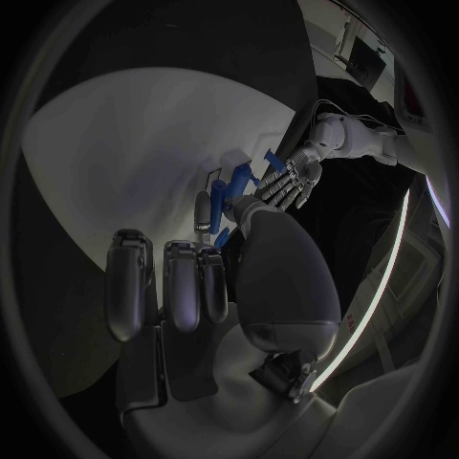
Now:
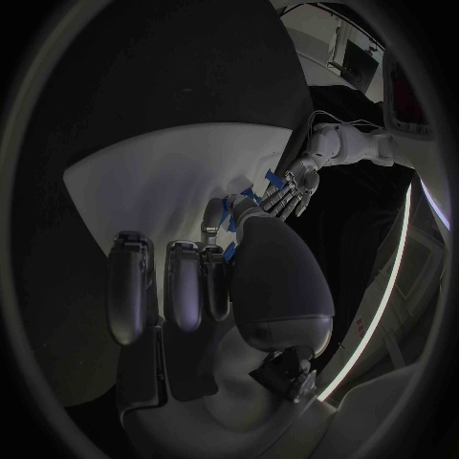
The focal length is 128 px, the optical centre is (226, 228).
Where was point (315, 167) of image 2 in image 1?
[317, 158]
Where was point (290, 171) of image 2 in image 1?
[291, 160]
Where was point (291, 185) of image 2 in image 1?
[291, 175]
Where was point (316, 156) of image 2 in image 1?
[319, 145]
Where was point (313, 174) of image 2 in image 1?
[315, 165]
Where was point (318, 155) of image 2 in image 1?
[322, 145]
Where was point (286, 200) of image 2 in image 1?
[286, 190]
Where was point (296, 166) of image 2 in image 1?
[298, 155]
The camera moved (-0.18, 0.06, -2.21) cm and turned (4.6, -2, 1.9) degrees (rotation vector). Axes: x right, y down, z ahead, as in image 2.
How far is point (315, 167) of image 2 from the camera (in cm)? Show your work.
In image 1: (317, 158)
Lens distortion: too large to triangulate
Depth by eye ~ 31.6 cm
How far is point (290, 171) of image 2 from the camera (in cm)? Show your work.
In image 1: (291, 160)
Lens distortion: too large to triangulate
Depth by eye ~ 33.5 cm
